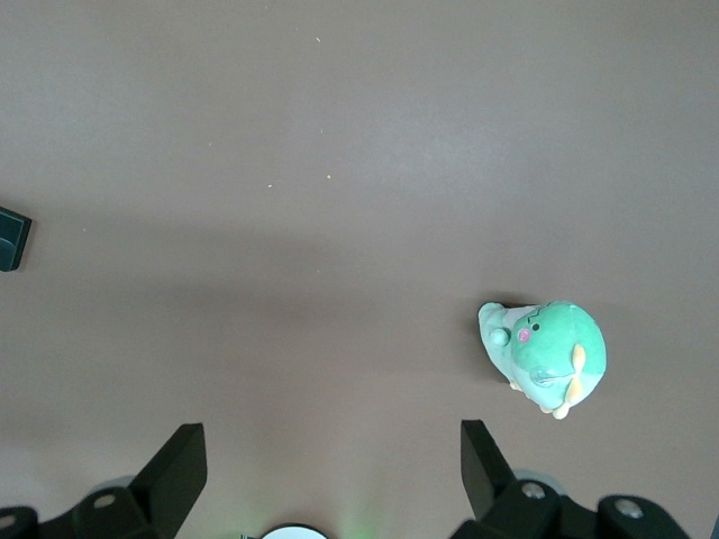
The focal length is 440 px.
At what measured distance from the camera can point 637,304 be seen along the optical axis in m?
0.636

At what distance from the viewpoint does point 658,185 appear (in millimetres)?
602

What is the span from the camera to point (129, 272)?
0.631m

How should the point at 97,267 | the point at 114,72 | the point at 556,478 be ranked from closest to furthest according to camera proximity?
the point at 114,72
the point at 97,267
the point at 556,478

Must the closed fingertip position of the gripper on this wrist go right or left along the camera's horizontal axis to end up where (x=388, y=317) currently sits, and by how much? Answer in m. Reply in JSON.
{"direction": "right", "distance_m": 0.049}

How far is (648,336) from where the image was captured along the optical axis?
0.646m

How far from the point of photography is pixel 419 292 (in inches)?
25.00

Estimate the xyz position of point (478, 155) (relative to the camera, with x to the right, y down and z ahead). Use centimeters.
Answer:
(15.9, -15.9, 59.6)

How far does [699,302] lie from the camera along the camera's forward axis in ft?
2.084

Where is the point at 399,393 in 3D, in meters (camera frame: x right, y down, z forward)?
(0.057, 0.187, 0.666)

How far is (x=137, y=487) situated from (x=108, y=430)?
27.15 inches

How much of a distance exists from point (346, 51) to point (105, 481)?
75.8 centimetres

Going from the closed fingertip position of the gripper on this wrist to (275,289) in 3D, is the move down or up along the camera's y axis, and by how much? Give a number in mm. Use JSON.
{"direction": "up", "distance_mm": 34}

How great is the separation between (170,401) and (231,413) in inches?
3.84

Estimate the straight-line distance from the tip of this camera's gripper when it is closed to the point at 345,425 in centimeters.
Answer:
54.4

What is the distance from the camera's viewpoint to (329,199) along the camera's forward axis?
0.609 m

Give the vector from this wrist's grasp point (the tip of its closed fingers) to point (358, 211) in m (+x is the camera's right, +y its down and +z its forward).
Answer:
(0.007, -0.144, 0.449)

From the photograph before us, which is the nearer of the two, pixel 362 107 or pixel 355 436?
pixel 362 107

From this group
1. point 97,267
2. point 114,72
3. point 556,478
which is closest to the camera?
point 114,72

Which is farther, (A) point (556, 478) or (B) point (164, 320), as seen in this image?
(A) point (556, 478)

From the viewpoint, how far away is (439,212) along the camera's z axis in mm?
612

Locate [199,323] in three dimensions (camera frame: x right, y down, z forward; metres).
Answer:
(-0.242, 0.078, 0.646)

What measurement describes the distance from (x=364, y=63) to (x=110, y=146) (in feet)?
1.202

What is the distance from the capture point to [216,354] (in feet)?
2.148

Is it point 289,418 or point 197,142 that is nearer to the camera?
point 197,142

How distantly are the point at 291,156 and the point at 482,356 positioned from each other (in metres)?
0.403

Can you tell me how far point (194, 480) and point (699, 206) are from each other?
2.378 ft
